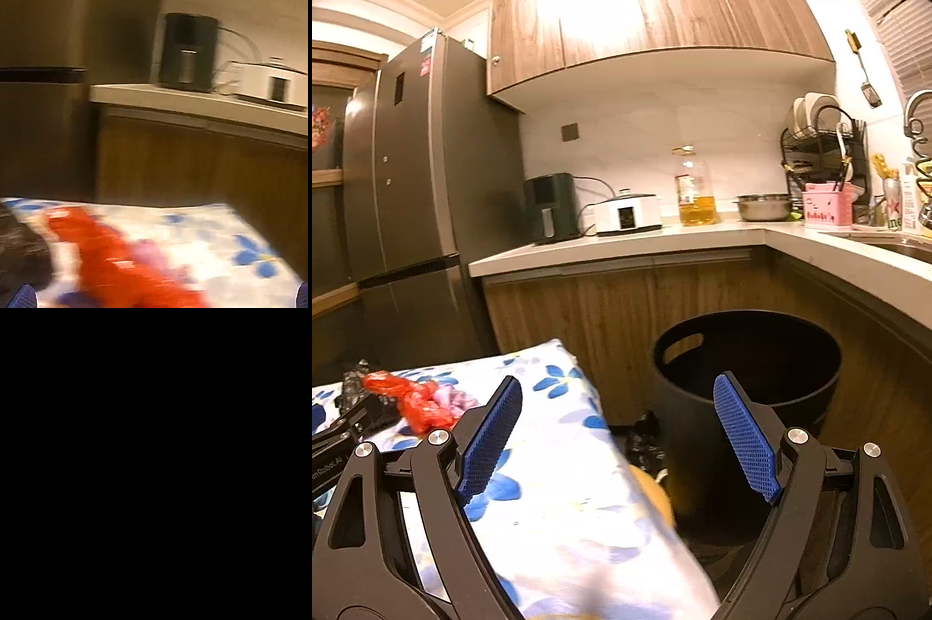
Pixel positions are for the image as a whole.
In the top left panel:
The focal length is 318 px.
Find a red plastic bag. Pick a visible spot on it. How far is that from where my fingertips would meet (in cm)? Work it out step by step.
Where the fingertips would meet: at (165, 280), depth: about 13.1 cm
Red plastic bag: at (127, 268), depth: about 24.3 cm
Forward = object depth - fingertip depth = 24.3 - 13.1 = 11.2 cm
Right of the fingertips: about -3.0 cm
Down from the fingertips: about 2.0 cm
Total distance = sqrt(forward^2 + right^2 + down^2) = sqrt(11.2^2 + (-3.0)^2 + 2.0^2) = 11.8 cm
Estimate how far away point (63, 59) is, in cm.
74.2
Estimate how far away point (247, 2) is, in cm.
114.6
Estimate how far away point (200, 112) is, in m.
0.82
